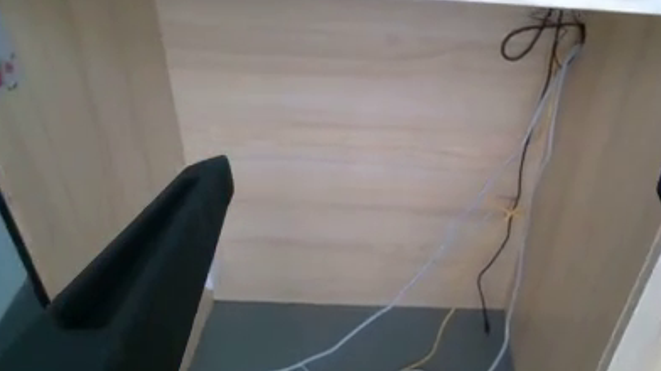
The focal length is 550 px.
1. Can you see whether the surface at (322, 103) or the surface at (260, 248) is farther from the camera?
surface at (260, 248)
2. Check if the surface at (198, 353) is closer to camera than the surface at (457, 46). (Y/N)
N
3. Estimate, in the real 3D scene, the distance from the surface at (260, 248) to the surface at (481, 213). Report lengths in feet. Digits only.
1.6
